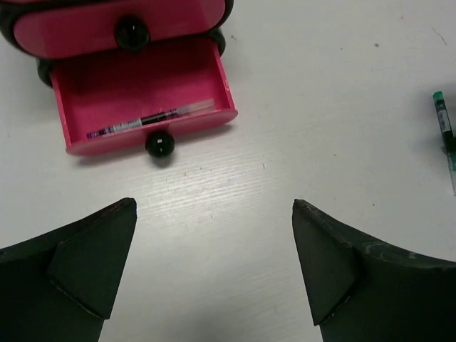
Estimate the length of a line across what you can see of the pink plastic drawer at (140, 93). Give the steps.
True size ≈ 17.2 cm
Edges: (59, 111), (224, 76)
Apparent size = sqrt((224 - 59)^2 + (111 - 76)^2) = 169 px
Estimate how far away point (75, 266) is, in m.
0.091
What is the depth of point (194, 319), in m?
0.275
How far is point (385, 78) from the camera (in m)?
0.379
